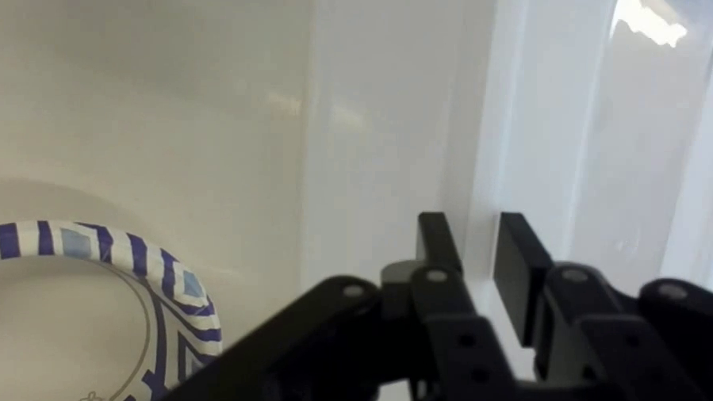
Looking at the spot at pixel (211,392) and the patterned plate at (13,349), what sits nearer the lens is the spot at pixel (211,392).
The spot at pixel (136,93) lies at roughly 24.1 cm from the camera.
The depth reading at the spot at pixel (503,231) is 16.1 cm.
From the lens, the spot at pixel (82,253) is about 22.0 cm away.
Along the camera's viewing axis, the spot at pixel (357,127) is 29.8 cm out.
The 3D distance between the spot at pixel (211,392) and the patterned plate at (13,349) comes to 21.1 cm.
